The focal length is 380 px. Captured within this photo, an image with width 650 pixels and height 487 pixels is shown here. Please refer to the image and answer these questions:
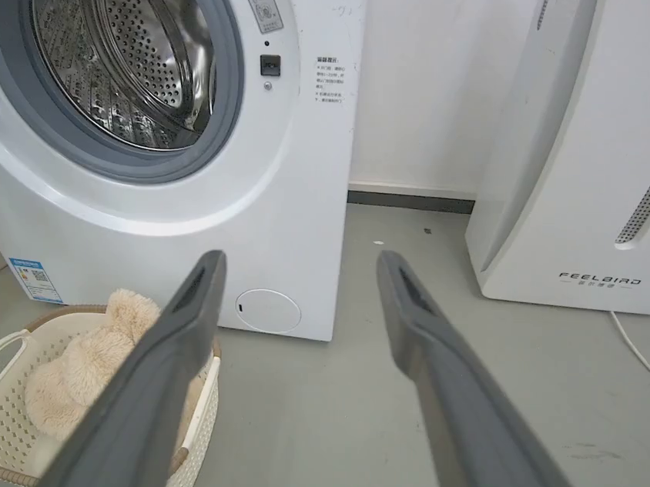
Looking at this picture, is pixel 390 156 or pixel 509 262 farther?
pixel 390 156

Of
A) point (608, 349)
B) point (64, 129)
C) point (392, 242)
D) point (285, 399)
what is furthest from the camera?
point (392, 242)

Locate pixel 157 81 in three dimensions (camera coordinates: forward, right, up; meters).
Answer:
(0.747, -0.347, 0.338)

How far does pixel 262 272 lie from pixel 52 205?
34.0 cm

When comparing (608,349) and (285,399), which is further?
(608,349)

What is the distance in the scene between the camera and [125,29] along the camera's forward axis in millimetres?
625

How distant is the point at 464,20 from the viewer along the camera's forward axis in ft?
2.584

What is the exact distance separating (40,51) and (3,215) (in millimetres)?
273

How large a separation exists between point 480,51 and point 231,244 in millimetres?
679

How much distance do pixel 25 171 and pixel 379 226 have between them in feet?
2.518

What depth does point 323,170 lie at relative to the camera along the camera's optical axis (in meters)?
0.465

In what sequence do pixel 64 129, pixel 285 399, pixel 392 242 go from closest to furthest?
pixel 64 129 → pixel 285 399 → pixel 392 242

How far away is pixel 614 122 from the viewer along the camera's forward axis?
53.9cm

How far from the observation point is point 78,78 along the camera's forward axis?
55.9cm

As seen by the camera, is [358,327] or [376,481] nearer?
[376,481]

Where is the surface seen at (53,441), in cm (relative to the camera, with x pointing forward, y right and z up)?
(47.8, -37.0, -27.2)

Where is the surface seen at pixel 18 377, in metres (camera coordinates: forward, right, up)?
(0.485, -0.427, -0.188)

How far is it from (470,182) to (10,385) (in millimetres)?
1029

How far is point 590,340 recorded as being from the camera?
0.738m

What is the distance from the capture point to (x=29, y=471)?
454 millimetres

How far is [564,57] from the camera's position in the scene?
21.23 inches

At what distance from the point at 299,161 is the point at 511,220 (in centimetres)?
45.7

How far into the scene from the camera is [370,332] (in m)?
0.734
